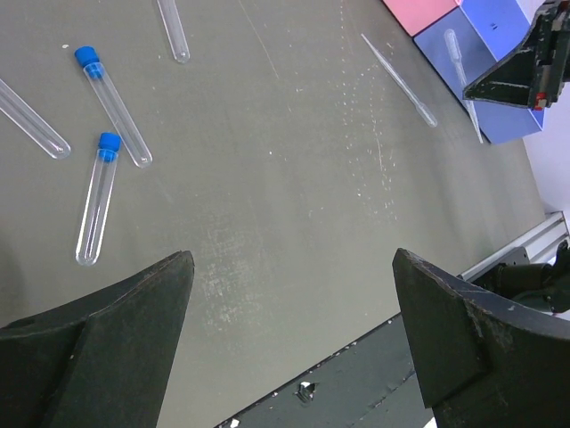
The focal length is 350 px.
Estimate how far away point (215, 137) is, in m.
0.287
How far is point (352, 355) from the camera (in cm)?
32.6
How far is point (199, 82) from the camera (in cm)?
28.7
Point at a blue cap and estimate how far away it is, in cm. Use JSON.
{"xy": [109, 142], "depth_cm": 23.3}
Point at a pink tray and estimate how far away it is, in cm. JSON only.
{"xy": [416, 15], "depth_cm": 44.7}
